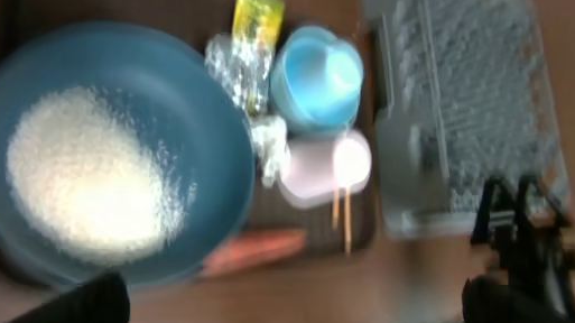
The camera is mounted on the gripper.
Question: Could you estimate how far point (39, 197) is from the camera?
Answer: approx. 10.6 inches

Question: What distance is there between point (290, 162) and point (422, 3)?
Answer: approx. 11.6 inches

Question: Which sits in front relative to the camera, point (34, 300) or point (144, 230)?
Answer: point (34, 300)

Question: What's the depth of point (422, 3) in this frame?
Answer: approx. 19.3 inches

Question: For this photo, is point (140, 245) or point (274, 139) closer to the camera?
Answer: point (140, 245)

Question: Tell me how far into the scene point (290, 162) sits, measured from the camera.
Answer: approx. 15.5 inches

